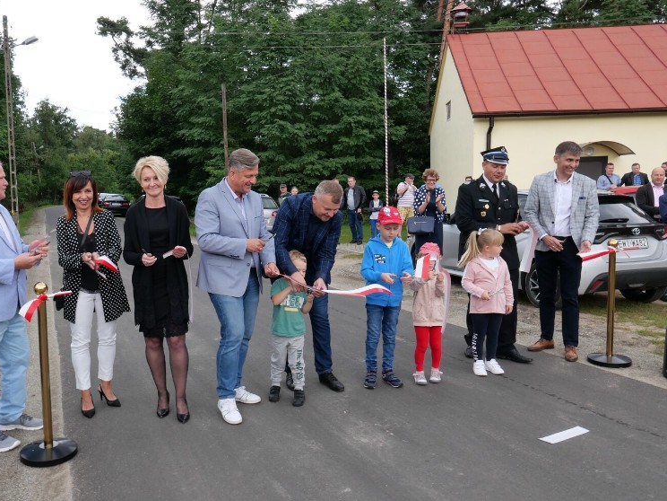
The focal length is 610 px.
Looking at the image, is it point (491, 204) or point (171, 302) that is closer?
point (171, 302)

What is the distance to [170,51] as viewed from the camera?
44.0 metres

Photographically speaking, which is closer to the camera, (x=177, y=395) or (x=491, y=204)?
(x=177, y=395)

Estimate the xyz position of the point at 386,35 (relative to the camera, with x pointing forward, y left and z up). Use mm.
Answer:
(33647, -2919, 11780)

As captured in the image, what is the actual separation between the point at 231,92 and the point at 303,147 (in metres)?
6.46

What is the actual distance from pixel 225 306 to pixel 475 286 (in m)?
2.48

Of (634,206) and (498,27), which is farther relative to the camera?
(498,27)

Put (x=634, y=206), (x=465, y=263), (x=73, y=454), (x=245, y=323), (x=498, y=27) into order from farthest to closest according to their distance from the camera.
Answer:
1. (x=498, y=27)
2. (x=634, y=206)
3. (x=465, y=263)
4. (x=245, y=323)
5. (x=73, y=454)

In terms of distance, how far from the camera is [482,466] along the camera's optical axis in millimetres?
3874

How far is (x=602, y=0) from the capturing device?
32964 mm

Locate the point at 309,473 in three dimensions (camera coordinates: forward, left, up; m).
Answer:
(3.80, 0.15, -1.39)

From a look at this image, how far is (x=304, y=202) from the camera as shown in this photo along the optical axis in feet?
16.8

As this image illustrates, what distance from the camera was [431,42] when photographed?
114 ft

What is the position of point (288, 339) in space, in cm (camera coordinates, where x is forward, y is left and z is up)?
(509, 38, -74)

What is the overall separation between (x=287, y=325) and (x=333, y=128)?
24.7 meters

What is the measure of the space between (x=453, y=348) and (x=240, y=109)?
27.2 meters

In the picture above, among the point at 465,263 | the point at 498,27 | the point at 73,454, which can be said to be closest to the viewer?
the point at 73,454

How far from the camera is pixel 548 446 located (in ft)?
13.7

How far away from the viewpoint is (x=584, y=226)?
6.24 metres

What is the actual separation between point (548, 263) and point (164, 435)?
426 cm

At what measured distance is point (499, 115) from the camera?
1912 centimetres

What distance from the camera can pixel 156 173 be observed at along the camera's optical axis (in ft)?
14.6

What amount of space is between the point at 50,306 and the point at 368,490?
7989mm
